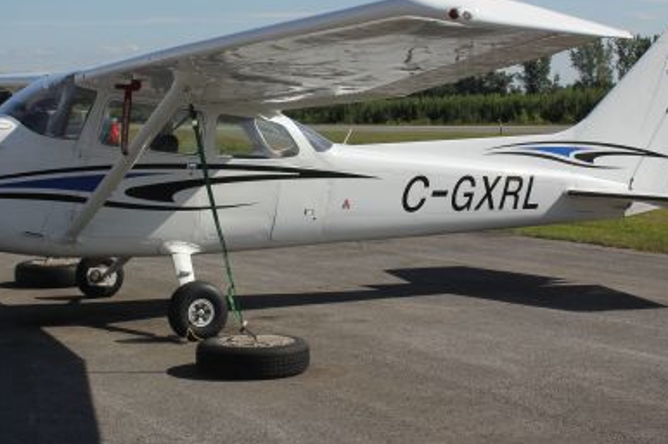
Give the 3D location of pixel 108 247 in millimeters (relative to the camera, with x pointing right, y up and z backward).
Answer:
(-1858, -214, -9050)

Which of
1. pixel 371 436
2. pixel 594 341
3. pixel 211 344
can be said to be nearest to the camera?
pixel 371 436

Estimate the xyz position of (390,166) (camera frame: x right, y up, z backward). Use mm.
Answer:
(514, 510, -10261)

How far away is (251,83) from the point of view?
27.2ft

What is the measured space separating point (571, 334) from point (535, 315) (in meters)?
0.90

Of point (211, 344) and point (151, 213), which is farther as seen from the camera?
point (151, 213)

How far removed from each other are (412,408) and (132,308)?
4118 mm

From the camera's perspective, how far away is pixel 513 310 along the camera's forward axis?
10305 millimetres

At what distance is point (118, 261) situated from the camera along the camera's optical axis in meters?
10.4

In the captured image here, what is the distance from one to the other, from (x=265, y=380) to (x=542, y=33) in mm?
3025

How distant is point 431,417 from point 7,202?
400cm

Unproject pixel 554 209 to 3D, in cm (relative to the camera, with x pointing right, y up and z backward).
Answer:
(218, 12, -1117)

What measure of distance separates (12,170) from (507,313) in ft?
14.8

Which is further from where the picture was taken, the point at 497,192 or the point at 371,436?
the point at 497,192

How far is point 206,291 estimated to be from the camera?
8.60 meters

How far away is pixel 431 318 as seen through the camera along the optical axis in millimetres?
9800

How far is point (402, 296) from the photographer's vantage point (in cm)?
1103

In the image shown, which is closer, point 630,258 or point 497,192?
point 497,192

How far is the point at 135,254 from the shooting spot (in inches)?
364

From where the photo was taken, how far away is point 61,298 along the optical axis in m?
10.7

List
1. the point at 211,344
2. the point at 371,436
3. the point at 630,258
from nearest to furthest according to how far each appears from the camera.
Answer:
the point at 371,436
the point at 211,344
the point at 630,258

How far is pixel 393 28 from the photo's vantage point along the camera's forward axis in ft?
19.1

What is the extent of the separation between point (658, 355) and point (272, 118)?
12.2 feet
